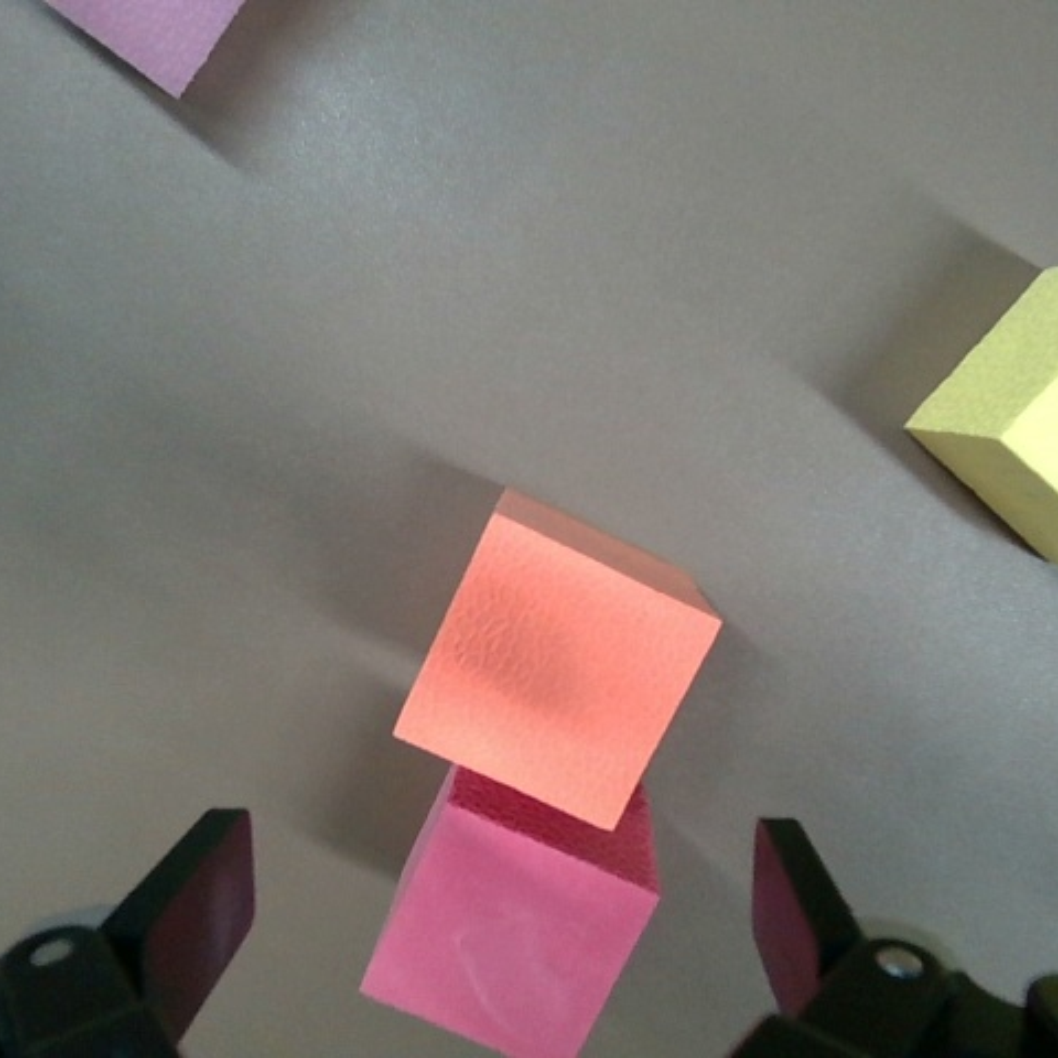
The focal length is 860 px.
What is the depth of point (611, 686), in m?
0.203
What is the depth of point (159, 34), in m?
0.229
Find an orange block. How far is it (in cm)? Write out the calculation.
Position in the image: (574, 640)
Edges: (450, 611), (672, 713)
Apparent size = sqrt((672 - 450)**2 + (713 - 611)**2) = 244 px
Actual size ~ 5.8 cm
Depth = focal length * actual size / apparent size = 860 * 5.8 / 244 = 20.4 cm
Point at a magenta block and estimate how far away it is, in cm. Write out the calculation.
Position in the image: (523, 904)
Edges: (412, 854), (632, 947)
Apparent size = sqrt((632 - 412)**2 + (947 - 854)**2) = 239 px
Actual size ~ 6.1 cm
Depth = focal length * actual size / apparent size = 860 * 6.1 / 239 = 21.9 cm
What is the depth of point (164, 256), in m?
0.248
